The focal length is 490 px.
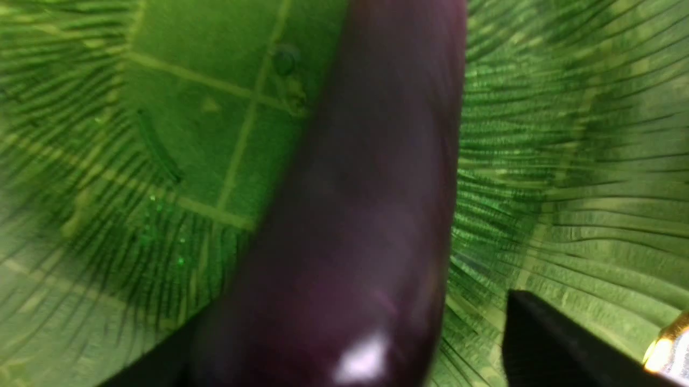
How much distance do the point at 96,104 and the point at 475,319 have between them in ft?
0.46

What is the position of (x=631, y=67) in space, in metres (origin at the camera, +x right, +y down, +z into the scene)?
(0.077, -0.037, 0.136)

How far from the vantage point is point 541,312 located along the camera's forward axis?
10.1 centimetres

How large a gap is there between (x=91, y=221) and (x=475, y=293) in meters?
0.13

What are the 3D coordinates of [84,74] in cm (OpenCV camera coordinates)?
(-9.0, -4.3, 16.4)

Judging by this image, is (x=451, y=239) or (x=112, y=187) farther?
(x=112, y=187)

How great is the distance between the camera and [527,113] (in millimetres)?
143

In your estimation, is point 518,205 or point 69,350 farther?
point 69,350

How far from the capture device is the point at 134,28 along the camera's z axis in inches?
6.41

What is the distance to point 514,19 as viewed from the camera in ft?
0.48

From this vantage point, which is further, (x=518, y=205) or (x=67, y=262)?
(x=67, y=262)

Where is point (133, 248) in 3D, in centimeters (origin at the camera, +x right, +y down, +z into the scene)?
(-7.3, 1.5, 16.2)

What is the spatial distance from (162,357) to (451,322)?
0.289ft

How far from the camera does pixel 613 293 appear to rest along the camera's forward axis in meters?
0.14

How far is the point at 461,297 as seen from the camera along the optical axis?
0.15 m

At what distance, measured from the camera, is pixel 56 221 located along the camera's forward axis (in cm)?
16.6

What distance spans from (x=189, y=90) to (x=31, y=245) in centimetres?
7.7

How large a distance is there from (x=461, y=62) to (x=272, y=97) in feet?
0.20

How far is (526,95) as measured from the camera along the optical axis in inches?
5.65

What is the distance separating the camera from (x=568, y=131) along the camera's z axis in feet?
0.46

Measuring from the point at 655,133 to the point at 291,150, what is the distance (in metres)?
0.11
